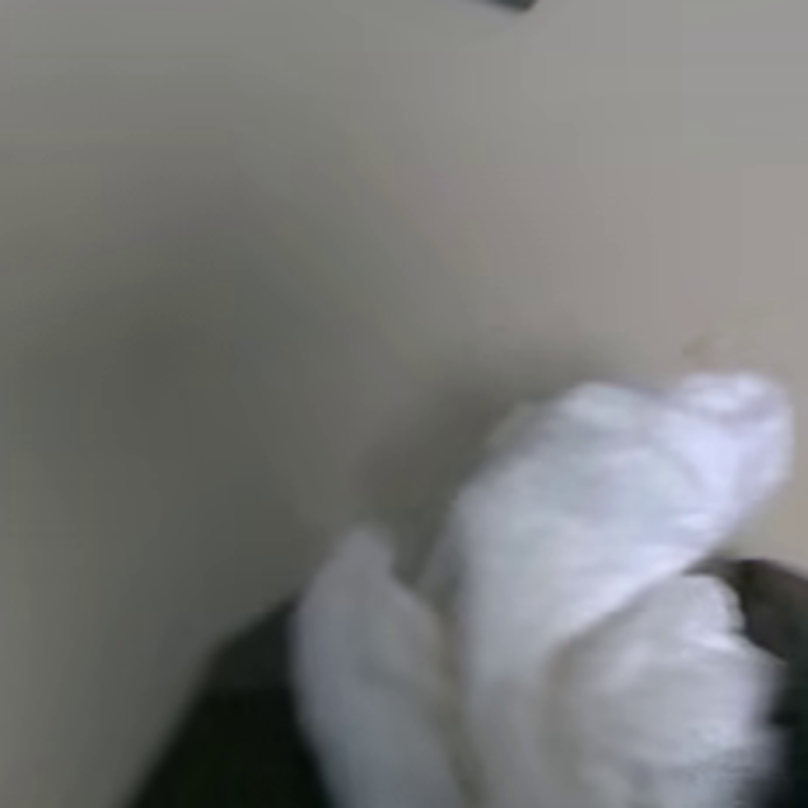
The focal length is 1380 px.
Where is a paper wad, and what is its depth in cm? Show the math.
Pixel: (547, 715)
Opposite edges: (308, 744), (777, 747)
Apparent size = sqrt((777 - 308)**2 + (747 - 744)**2) = 469 px
Physical size ~ 3.2 cm
Distance from the camera = focal length * physical size / apparent size = 1380 * 3.2 / 469 = 9.4 cm
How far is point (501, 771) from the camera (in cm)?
9.1
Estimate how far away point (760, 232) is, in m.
0.14
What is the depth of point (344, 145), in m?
0.15
